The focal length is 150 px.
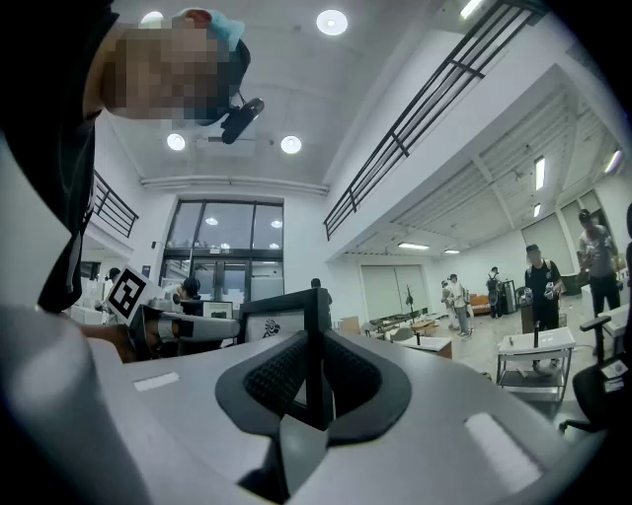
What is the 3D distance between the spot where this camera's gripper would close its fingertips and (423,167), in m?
2.173

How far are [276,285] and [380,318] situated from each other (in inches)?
138.53

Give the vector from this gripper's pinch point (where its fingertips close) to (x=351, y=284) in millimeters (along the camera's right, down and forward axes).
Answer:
(1105, 766, 4338)

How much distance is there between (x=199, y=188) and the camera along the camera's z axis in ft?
12.287

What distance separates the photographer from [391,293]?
197.88 inches

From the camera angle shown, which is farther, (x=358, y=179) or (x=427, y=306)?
(x=427, y=306)

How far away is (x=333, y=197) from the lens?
448.1cm

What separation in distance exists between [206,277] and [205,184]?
2.846m

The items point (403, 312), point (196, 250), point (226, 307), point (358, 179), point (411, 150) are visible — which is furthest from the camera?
point (403, 312)

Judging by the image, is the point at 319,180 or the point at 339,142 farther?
the point at 319,180

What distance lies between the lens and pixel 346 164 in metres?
3.706

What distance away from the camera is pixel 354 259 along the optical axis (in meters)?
4.748

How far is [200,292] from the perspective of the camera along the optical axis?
3.369 m

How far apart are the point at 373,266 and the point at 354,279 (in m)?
1.124

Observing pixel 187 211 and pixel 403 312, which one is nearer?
pixel 187 211

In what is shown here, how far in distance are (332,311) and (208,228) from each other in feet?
14.381

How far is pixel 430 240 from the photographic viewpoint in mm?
3883

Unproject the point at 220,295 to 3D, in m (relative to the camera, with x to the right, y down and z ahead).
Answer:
(-2.490, 0.997, 3.525)

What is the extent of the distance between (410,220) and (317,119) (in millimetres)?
3522

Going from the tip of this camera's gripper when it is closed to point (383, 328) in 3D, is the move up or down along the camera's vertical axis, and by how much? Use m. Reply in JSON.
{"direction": "down", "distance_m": 2.097}

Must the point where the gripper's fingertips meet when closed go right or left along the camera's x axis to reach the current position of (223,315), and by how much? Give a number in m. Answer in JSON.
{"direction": "left", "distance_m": 0.836}

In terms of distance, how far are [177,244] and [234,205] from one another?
7.056 ft

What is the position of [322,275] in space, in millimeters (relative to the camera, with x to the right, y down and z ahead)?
(212, 513, 4229)

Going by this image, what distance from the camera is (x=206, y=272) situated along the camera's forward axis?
356.8 centimetres

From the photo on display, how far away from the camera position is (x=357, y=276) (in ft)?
15.150

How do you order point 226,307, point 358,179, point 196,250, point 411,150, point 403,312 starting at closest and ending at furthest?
1. point 226,307
2. point 411,150
3. point 358,179
4. point 196,250
5. point 403,312

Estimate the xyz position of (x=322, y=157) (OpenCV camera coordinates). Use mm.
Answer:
(247, -3322, 4397)
